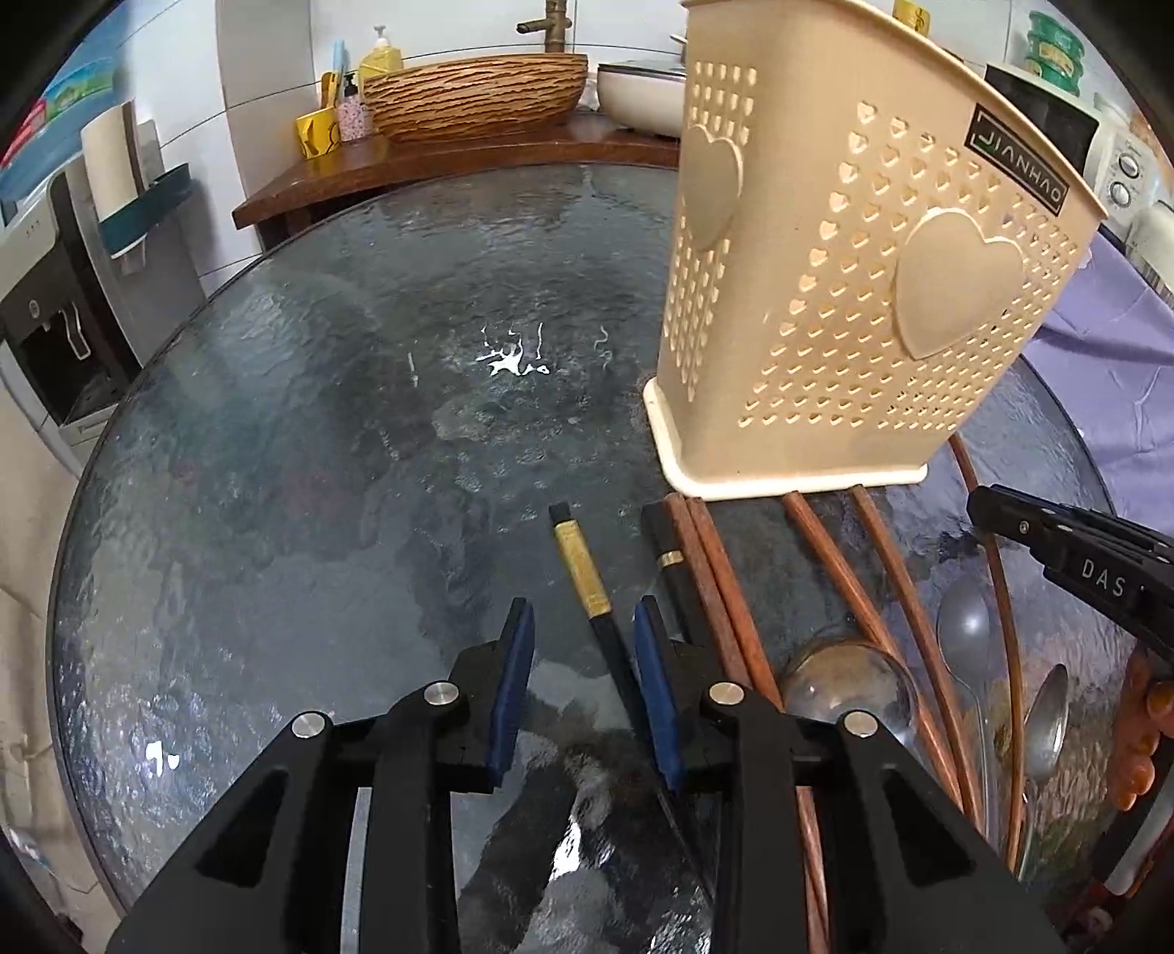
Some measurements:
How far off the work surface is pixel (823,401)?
Around 0.048 metres.
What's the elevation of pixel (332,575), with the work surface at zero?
Around 0.000 metres.
